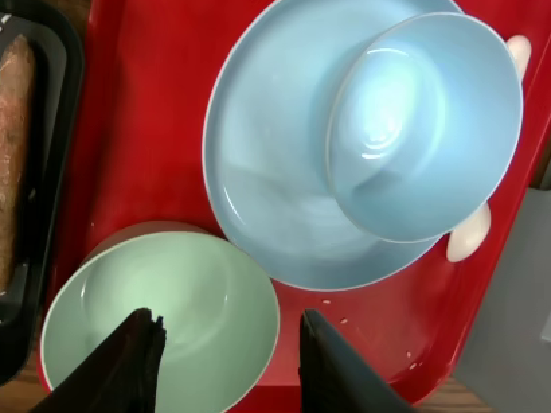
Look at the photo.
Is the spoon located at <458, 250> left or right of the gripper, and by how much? right by 16.4 centimeters
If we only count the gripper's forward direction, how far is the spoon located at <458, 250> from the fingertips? 18.6 centimeters
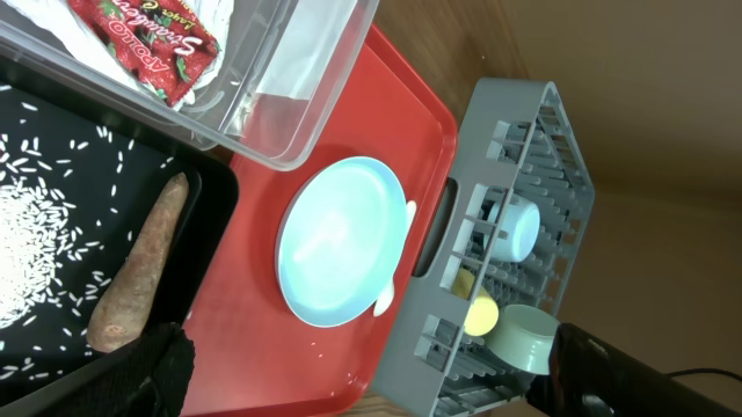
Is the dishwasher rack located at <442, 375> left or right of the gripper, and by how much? right by 8.8 centimeters
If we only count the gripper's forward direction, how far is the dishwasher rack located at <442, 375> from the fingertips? 25.7 centimeters
